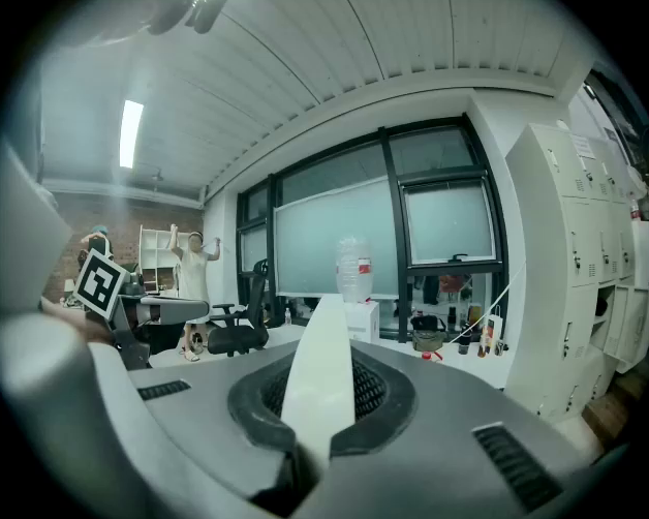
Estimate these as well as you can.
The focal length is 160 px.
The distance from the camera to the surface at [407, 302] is 4.2 feet.
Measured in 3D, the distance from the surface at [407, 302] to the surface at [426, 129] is 5.8 feet.
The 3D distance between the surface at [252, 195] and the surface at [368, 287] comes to 8.4 feet.
